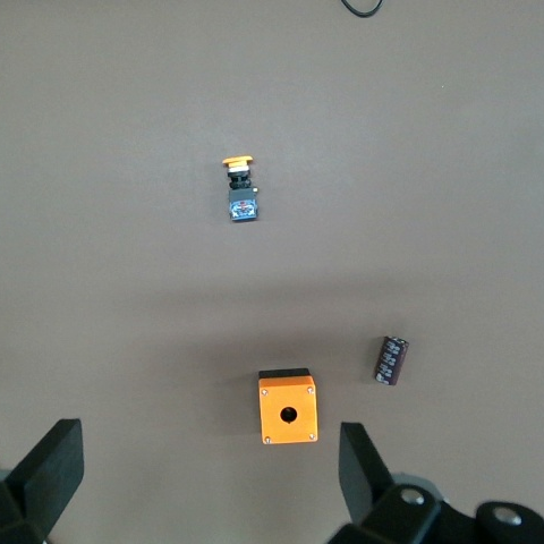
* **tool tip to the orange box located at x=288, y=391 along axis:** 37.9 cm
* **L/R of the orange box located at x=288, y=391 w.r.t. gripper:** right
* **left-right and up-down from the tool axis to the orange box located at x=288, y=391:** right: 7.0 cm and down: 13.5 cm
